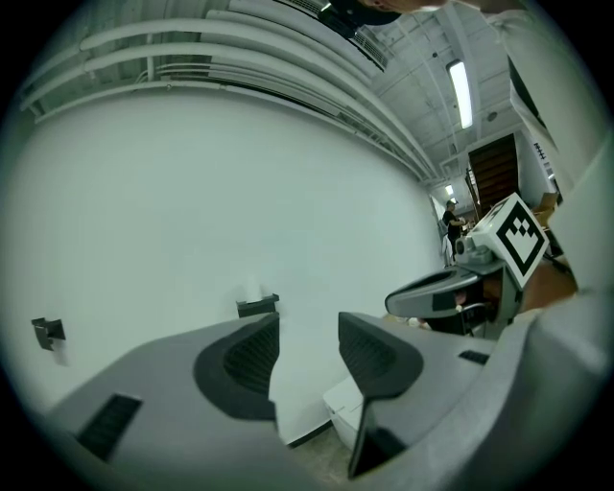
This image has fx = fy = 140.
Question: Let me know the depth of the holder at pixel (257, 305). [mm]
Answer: 503 millimeters

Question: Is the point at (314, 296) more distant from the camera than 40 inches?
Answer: no

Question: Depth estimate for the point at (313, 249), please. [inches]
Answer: 31.7 inches

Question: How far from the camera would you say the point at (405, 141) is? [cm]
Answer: 148.0 centimeters

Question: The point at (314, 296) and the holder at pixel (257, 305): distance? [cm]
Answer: 32.9 centimeters

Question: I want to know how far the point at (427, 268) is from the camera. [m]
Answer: 1.877 meters

